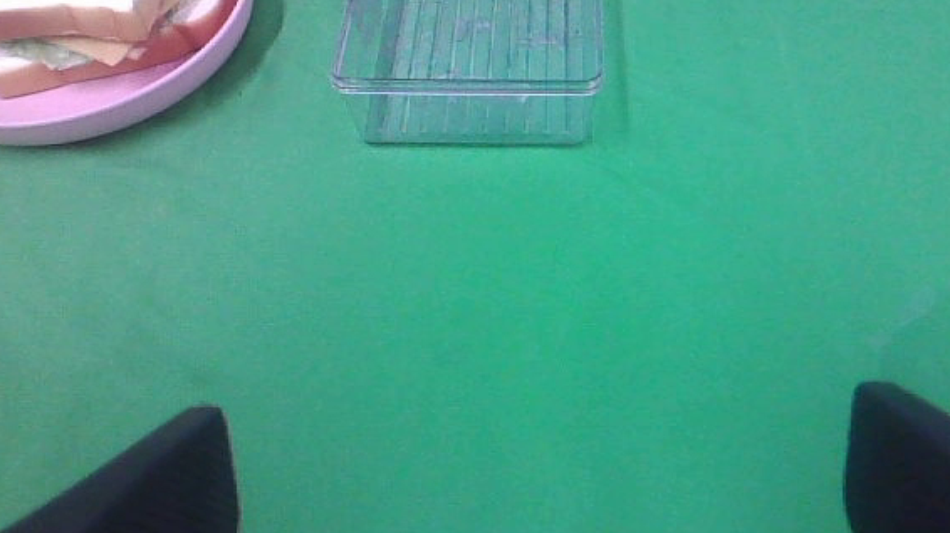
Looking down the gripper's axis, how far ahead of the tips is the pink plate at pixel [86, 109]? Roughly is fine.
32 cm
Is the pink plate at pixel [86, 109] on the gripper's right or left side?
Left
